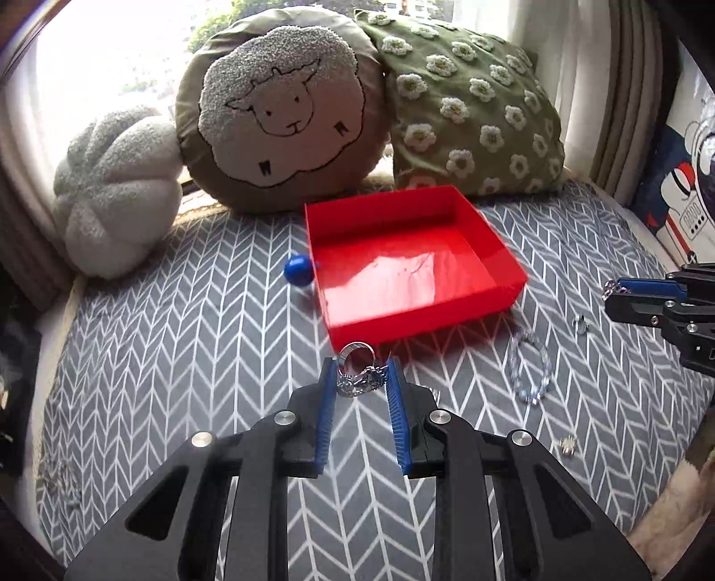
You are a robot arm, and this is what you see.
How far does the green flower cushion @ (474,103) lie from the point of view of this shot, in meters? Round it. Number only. 0.32
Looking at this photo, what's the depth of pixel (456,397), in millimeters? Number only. 221
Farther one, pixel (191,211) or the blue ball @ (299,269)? pixel (191,211)
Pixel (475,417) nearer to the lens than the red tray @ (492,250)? Yes
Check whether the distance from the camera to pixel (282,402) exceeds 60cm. No
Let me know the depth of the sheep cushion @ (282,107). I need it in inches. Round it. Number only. 12
